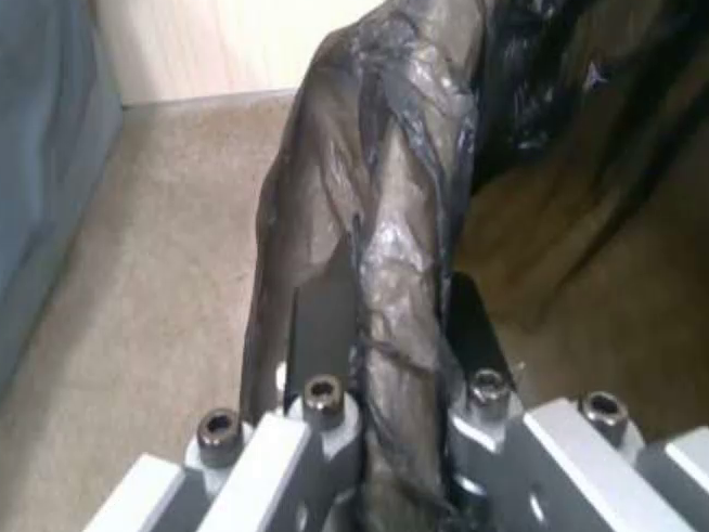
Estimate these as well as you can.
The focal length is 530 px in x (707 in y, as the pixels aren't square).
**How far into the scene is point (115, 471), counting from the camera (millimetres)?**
549

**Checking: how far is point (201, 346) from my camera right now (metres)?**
0.631

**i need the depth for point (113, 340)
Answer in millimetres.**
642

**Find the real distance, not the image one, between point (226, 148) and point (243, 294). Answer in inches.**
9.3

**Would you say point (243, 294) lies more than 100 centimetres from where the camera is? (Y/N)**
N

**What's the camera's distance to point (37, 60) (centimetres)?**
60.3

